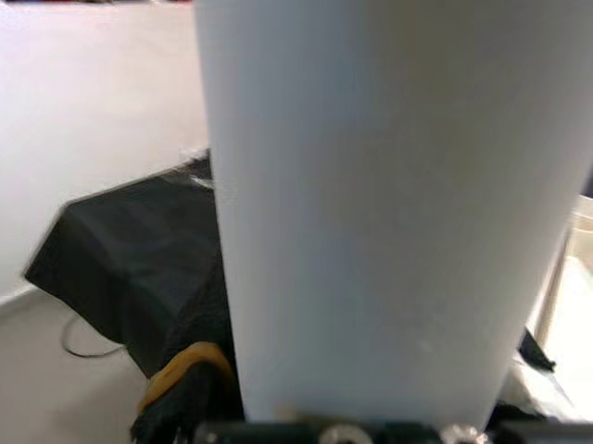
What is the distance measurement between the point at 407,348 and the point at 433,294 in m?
0.011

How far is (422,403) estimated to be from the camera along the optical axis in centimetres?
6.6

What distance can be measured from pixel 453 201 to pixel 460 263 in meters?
0.010

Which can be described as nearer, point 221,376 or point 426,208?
point 426,208

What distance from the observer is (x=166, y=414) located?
0.067 metres

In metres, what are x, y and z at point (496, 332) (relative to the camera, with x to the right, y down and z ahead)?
(0.033, 0.019, 0.061)

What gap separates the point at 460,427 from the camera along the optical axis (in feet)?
0.224

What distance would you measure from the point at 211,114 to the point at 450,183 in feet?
0.116

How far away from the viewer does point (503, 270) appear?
0.055 meters

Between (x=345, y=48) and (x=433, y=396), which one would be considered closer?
(x=345, y=48)

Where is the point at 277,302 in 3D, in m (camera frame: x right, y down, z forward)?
(-0.003, 0.014, 0.061)

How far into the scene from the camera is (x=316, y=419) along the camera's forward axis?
0.228 ft

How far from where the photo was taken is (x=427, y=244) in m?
0.052

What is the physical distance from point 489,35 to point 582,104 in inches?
0.59

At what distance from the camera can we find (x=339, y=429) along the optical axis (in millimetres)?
61

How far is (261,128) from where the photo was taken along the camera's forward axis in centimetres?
5.0

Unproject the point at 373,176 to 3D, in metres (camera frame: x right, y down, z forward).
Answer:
(0.010, -0.005, 0.048)

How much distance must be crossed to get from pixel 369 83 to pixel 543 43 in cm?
1.9

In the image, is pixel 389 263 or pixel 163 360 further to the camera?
pixel 163 360

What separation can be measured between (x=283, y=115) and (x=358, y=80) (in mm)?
10

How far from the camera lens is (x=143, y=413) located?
70 millimetres
